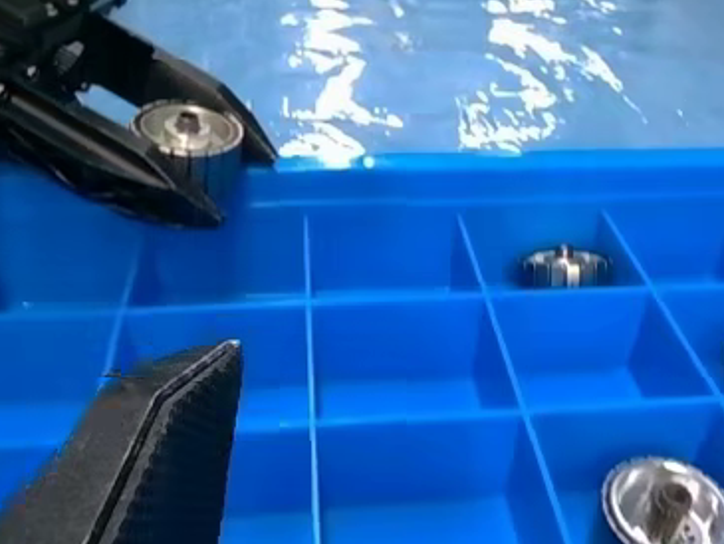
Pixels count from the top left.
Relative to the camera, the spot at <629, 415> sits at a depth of 20.9cm.
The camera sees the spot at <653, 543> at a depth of 18.6cm.
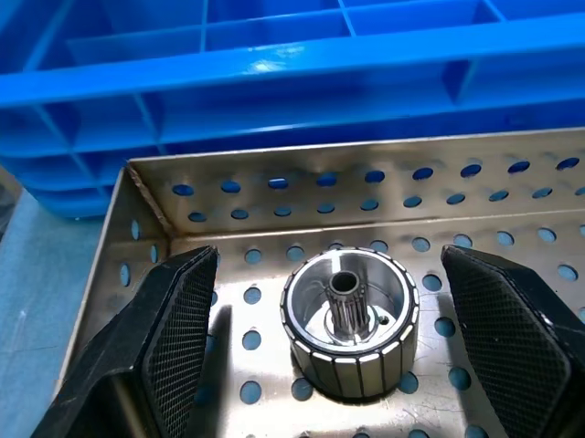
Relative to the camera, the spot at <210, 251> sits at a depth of 9.6cm.
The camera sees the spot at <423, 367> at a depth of 10.3cm.
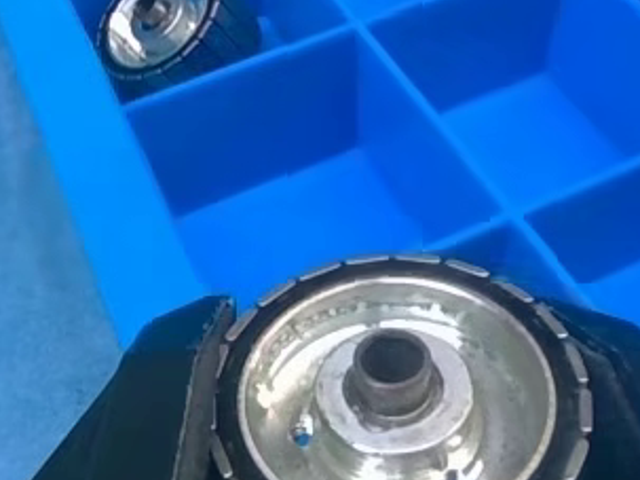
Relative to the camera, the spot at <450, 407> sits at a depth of 7.3cm.
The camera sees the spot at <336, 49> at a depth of 16.7cm.
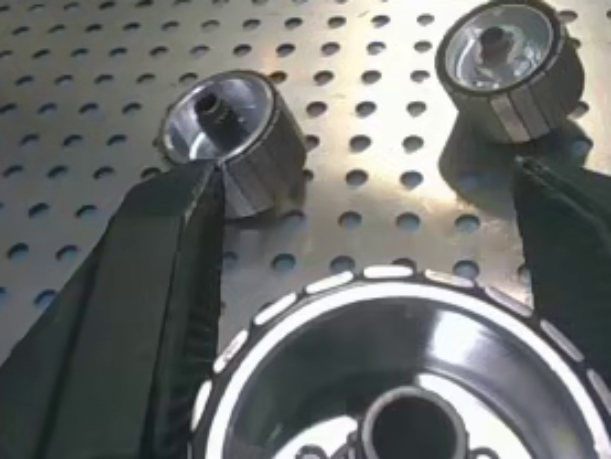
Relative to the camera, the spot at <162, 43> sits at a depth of 29.2cm.
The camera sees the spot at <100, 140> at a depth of 26.3cm.
